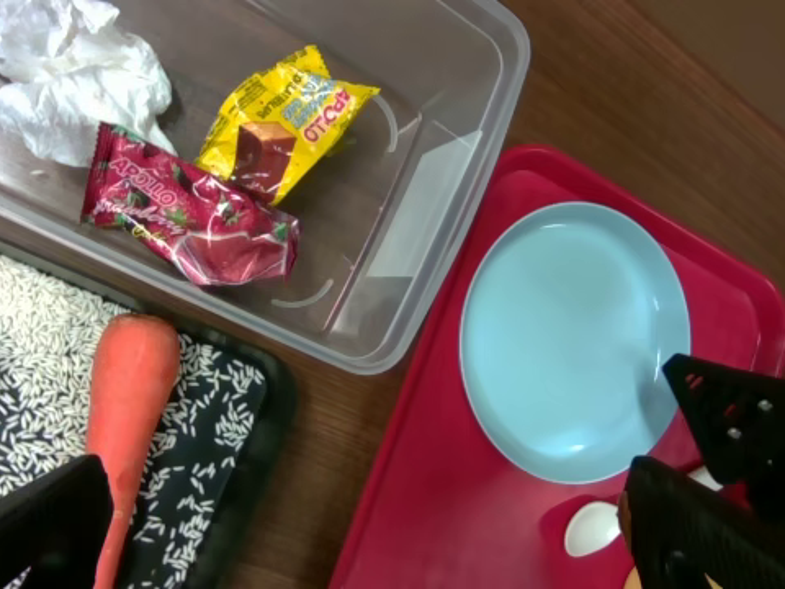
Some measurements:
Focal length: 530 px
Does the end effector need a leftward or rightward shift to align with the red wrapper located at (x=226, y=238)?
left
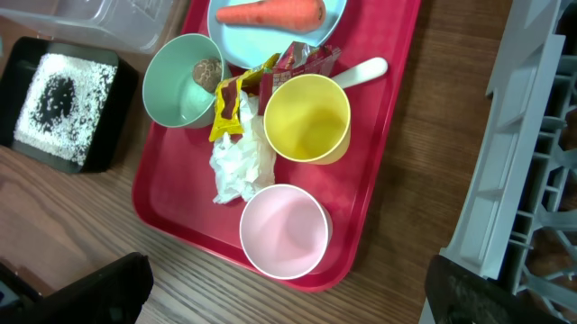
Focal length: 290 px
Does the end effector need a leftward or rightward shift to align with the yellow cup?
right
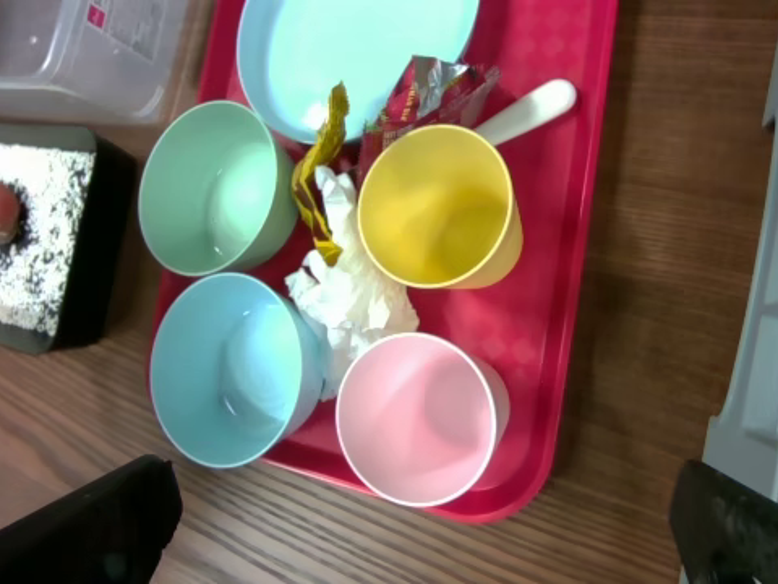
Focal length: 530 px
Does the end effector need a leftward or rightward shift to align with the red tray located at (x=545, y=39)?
right
